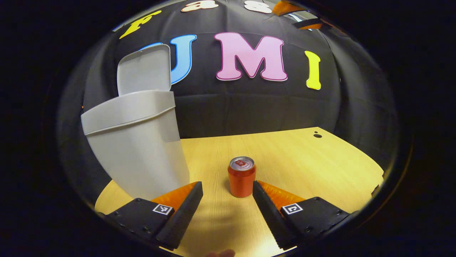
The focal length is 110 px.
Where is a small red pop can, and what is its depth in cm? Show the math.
Location: (241, 167)
Endpoints: (228, 177), (255, 177)
Span in pixels = 255 - 228 = 27 px
Real span ≈ 5.7 cm
Distance = focal length * real span / span in pixels = 110 * 5.7 / 27 = 23.2 cm
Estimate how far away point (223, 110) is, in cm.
55.9
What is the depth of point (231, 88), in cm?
49.6
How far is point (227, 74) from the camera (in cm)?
45.2
